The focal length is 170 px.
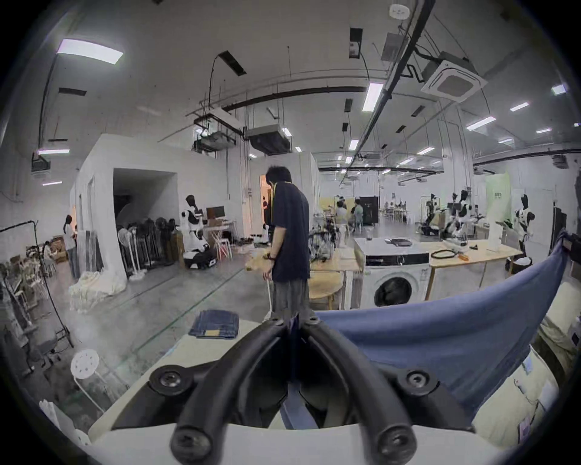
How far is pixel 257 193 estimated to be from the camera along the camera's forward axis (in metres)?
6.344

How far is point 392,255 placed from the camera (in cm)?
116.0

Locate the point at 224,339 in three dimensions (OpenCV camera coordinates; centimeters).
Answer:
(-34.3, 55.6, 74.6)

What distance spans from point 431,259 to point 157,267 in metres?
4.995

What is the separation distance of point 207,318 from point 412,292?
1562 millimetres

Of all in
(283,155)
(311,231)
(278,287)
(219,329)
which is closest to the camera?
(219,329)

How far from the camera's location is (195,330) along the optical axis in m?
0.754

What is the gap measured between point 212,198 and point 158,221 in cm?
203.8

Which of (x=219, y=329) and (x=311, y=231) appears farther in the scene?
(x=311, y=231)

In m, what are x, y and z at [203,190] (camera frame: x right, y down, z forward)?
(-2.757, -1.335, 4.928)

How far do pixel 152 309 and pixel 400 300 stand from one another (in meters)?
2.998

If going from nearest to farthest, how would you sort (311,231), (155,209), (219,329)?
(219,329)
(311,231)
(155,209)

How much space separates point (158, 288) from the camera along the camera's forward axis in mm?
2367

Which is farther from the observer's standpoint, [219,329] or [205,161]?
[205,161]

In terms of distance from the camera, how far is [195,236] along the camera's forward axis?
3250 millimetres

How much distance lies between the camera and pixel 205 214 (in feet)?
16.184

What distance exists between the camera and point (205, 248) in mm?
3355

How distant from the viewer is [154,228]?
3631mm

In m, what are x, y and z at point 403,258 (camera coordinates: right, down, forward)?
(0.871, 0.198, 1.141)

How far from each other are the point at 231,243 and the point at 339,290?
4.528 metres

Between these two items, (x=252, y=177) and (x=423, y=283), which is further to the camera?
(x=252, y=177)

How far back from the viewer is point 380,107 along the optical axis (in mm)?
3087

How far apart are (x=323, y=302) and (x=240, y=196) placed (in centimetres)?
474.0
